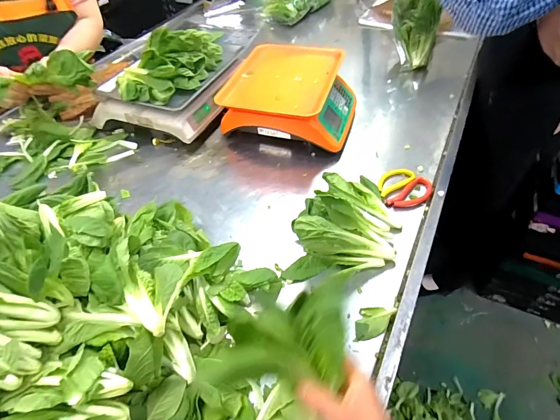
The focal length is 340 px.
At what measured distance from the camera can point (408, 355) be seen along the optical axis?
1.335 metres

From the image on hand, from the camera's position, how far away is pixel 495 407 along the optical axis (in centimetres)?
118.6

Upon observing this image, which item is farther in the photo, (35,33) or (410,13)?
(410,13)

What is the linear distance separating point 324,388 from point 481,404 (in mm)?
1207

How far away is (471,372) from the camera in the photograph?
1270 mm

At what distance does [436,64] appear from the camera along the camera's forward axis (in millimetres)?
1050

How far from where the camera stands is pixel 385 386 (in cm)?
44.5

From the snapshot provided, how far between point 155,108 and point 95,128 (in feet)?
0.804

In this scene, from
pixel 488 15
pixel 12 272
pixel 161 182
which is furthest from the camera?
pixel 161 182

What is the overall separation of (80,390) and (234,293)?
0.717 ft

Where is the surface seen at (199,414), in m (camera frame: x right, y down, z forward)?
(-0.104, 0.265, 0.438)

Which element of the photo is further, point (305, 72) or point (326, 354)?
point (305, 72)

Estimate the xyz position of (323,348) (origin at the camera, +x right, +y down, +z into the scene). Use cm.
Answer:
(4.6, 14.6, 35.7)

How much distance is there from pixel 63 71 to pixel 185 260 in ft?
1.702

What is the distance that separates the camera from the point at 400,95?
41.10 inches

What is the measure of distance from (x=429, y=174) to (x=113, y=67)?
1.055m

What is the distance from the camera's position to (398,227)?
64.3 centimetres

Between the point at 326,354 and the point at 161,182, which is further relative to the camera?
the point at 161,182

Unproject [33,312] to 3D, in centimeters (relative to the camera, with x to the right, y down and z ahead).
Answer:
(-29.9, 12.4, 41.1)

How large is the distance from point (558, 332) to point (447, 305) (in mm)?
384

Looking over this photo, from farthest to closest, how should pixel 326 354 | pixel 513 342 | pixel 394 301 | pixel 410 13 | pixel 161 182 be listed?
1. pixel 513 342
2. pixel 410 13
3. pixel 161 182
4. pixel 394 301
5. pixel 326 354

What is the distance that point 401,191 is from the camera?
722mm

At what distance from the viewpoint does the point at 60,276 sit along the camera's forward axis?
1.433ft
